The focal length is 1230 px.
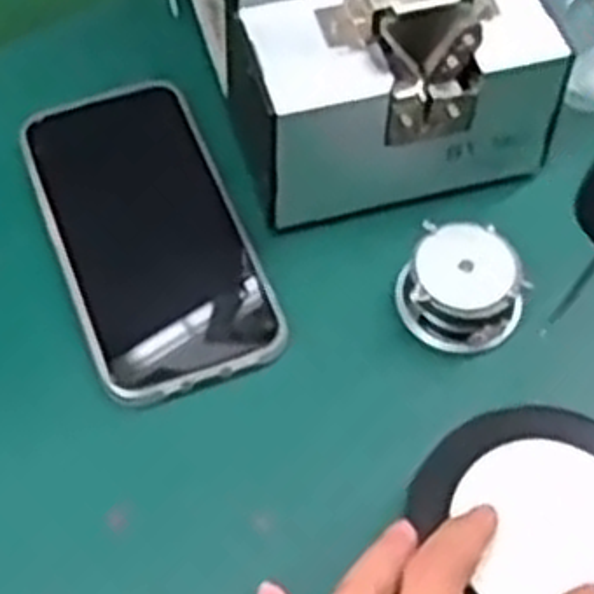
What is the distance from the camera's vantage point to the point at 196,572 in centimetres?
44.0

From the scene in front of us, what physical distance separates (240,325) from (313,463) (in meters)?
0.063

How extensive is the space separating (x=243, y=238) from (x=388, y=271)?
2.44 inches

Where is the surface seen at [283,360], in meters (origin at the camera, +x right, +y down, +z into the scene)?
(-0.005, 0.025, 0.485)

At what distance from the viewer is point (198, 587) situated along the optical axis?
43.7 cm

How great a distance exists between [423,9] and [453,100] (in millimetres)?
40

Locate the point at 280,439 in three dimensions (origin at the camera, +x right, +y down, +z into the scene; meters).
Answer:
(-0.006, 0.053, 0.468)

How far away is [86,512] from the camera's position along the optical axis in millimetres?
451

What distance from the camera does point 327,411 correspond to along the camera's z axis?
47.7 cm

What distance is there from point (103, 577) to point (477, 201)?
8.35 inches

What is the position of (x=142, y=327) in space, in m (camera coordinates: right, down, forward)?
(-0.060, 0.012, 0.487)

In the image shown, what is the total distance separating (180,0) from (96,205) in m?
0.127

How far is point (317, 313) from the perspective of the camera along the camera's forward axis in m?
0.497

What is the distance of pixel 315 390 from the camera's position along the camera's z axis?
0.480 metres

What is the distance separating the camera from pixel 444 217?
51.3 cm

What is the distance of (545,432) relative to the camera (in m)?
0.465

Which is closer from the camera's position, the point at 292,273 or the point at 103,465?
the point at 103,465

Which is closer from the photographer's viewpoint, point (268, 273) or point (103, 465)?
point (103, 465)

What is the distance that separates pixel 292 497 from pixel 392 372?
2.57 inches

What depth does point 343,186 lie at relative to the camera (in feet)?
1.695
